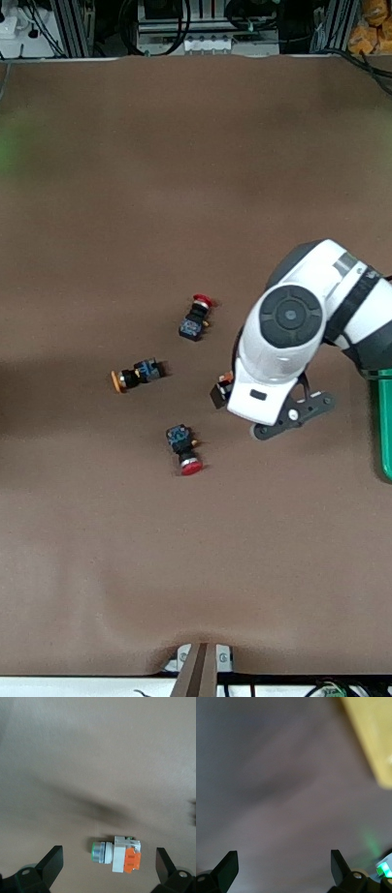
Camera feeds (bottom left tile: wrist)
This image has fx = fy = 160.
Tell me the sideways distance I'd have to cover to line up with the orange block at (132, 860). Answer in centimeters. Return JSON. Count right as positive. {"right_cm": 2.6}
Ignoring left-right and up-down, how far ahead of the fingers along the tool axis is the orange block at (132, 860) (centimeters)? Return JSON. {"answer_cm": 3.1}
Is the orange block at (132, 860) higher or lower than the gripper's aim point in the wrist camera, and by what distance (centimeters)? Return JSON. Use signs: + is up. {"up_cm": -2.0}
